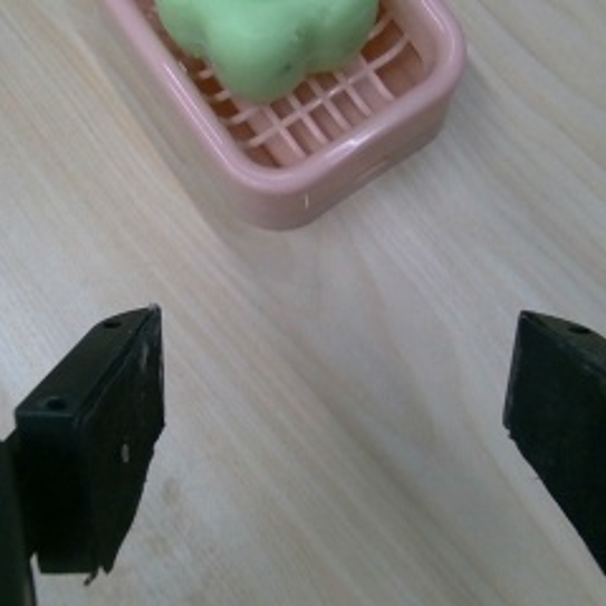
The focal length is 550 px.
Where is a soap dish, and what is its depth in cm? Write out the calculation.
Position in the image: (253, 145)
Edge pixels: (137, 114), (443, 114)
Size in pixels = 443 - 137 = 306 px
True size: about 10.7 cm
Depth = focal length * true size / size in pixels = 550 * 10.7 / 306 = 19.2 cm
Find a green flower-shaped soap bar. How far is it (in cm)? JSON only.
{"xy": [268, 41], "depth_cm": 14.7}
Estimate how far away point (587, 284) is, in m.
0.186
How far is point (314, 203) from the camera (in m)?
0.176
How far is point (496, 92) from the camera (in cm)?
19.6
